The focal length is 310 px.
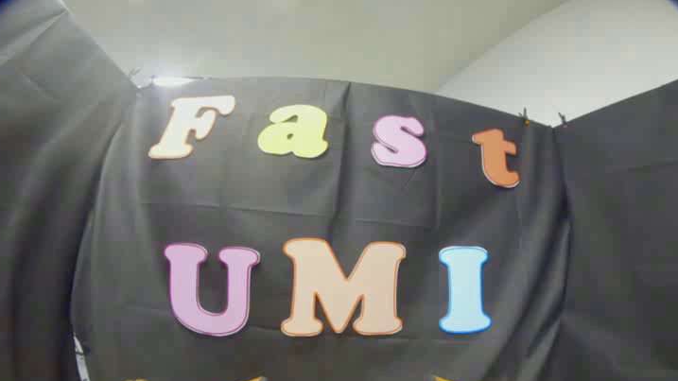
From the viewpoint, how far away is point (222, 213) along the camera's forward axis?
919 mm

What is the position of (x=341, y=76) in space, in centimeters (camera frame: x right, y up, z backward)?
(1.4, 124.6, -272.9)

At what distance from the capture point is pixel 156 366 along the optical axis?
0.686 metres

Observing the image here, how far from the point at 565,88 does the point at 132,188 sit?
2.042m

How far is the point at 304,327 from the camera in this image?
782 millimetres

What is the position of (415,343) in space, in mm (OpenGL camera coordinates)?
(225, -500, -773)

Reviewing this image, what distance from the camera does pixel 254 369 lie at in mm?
718

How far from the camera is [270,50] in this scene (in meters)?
2.377

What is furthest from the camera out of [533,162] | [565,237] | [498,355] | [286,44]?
[286,44]

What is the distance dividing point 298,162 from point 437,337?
76.9 centimetres

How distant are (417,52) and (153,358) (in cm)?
291.2

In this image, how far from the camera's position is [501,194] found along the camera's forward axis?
3.397 ft

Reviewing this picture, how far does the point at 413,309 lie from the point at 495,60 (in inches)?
87.60

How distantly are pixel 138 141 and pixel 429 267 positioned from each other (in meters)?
1.195

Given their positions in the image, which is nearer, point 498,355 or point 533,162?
point 498,355

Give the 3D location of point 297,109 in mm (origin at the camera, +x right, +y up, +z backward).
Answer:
(-154, 357, -1128)

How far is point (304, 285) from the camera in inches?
32.99

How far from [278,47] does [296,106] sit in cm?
165.8

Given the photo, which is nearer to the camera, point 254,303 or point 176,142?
point 254,303

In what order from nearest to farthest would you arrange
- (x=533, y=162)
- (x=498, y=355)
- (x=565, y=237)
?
(x=498, y=355)
(x=565, y=237)
(x=533, y=162)

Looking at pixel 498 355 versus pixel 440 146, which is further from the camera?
pixel 440 146

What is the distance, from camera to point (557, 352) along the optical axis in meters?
0.748

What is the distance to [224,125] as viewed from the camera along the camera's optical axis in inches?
42.41
